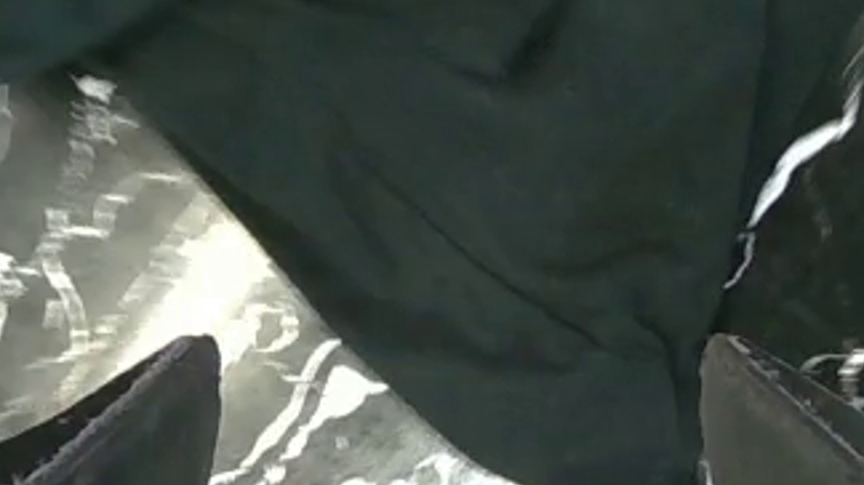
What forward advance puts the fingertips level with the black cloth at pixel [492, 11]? The approach depth from the fingertips to the black cloth at pixel [492, 11] is about 203 millimeters.
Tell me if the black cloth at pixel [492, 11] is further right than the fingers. Yes
